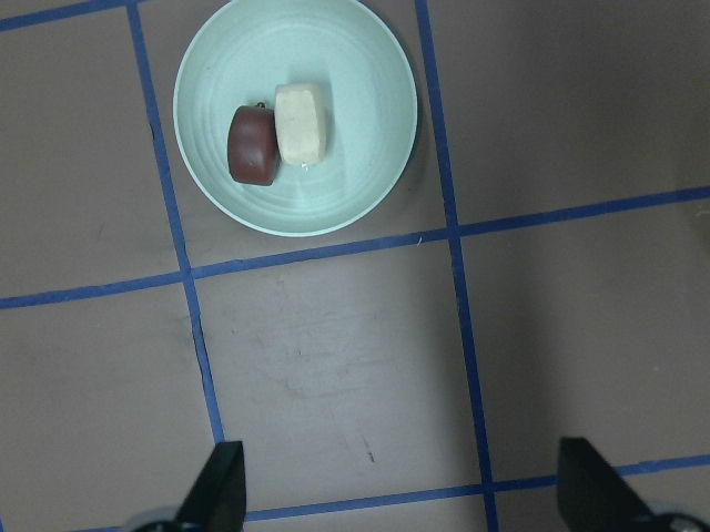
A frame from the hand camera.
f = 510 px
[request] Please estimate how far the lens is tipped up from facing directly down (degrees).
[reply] 9
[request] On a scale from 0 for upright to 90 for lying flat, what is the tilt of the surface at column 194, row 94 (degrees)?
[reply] 42
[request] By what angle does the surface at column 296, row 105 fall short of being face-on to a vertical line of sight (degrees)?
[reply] 5
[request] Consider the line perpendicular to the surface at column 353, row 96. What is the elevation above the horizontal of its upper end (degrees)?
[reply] 89
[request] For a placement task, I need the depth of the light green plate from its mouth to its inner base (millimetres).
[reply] 23
